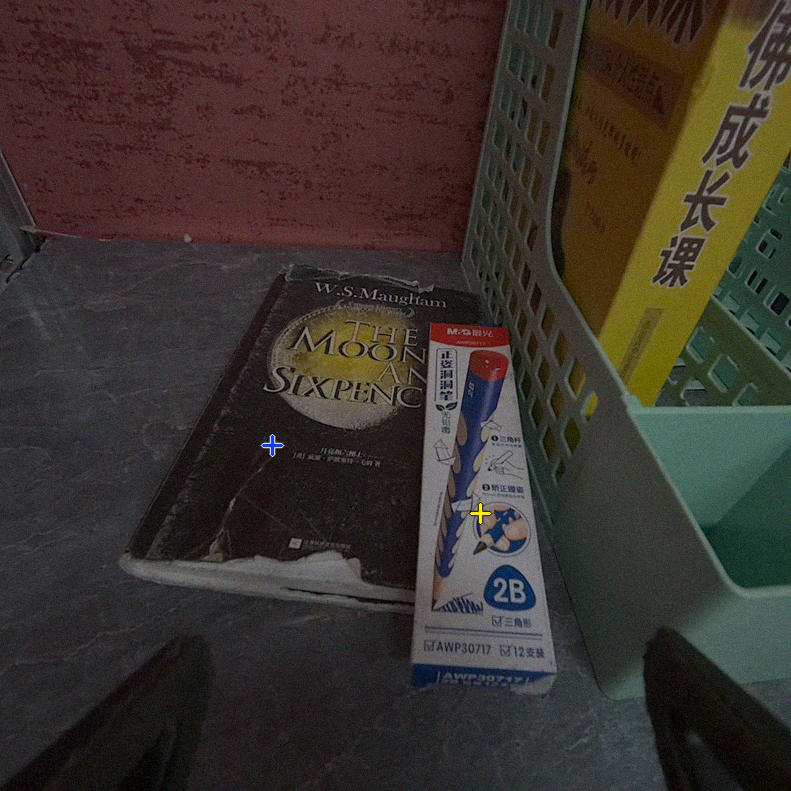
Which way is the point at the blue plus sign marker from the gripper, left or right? Left, judging by the image.
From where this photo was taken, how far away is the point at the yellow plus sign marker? It's about 18.5 cm away.
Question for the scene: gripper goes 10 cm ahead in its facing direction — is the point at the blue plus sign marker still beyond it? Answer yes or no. Yes
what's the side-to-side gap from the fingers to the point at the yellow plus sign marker 2.3 cm to the right or so.
